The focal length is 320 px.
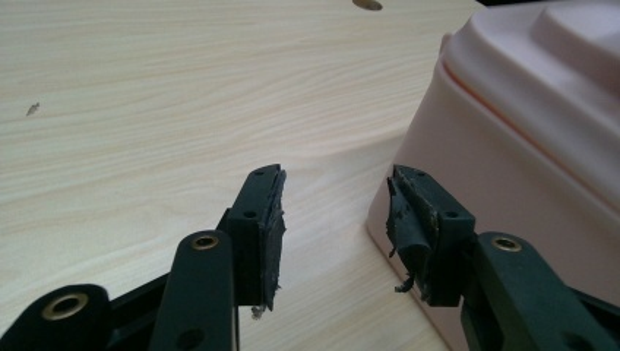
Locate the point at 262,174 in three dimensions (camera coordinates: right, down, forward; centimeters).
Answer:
(-1.5, 0.0, 9.8)

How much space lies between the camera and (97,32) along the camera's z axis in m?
0.33

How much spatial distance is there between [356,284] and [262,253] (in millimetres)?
141

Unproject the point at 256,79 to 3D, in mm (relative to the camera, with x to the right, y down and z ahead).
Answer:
(-54, -98, 324)

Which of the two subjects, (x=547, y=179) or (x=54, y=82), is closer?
(x=547, y=179)

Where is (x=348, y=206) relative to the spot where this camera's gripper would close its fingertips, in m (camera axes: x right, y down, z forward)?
(0.019, 0.021, 0.127)

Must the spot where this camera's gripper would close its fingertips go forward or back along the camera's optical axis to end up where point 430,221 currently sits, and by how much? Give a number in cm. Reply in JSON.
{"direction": "back", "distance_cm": 3.3}

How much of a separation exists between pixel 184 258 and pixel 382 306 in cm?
16.0

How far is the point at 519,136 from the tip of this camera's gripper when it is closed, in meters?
0.07

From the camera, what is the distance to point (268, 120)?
28.6 centimetres

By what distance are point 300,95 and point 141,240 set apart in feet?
0.64

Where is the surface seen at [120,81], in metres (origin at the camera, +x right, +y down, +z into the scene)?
(-0.174, -0.087, 0.289)

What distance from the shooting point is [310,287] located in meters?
0.20

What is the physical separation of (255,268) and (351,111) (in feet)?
0.85

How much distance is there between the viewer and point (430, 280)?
77mm

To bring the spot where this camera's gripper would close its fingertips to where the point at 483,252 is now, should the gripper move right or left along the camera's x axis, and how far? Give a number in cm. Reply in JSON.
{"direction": "right", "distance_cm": 2.7}

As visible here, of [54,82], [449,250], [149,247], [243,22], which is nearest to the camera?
[449,250]

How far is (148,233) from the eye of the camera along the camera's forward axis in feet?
0.66

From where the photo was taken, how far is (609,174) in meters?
0.10

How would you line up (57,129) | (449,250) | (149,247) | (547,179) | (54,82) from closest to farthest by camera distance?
(449,250) → (547,179) → (149,247) → (57,129) → (54,82)

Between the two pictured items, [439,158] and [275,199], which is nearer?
[275,199]

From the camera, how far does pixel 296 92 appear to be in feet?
1.05

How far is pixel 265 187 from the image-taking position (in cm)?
9.0

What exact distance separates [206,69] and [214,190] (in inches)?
6.09

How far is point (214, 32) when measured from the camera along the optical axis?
14.57 inches

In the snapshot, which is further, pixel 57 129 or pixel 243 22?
pixel 243 22

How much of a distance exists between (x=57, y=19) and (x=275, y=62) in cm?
23.6
